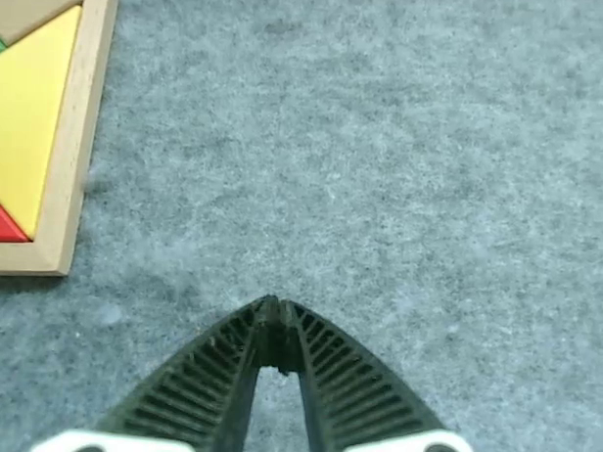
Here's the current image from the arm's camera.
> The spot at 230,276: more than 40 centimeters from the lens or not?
No.
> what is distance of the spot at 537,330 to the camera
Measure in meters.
0.151 meters.
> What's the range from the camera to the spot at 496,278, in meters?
It's roughly 0.156 meters from the lens.
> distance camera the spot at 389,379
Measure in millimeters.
93 millimeters.
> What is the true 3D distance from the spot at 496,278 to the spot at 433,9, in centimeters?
I get 12.0 centimeters.
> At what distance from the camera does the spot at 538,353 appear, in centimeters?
The spot at 538,353 sits about 14.9 centimeters away.
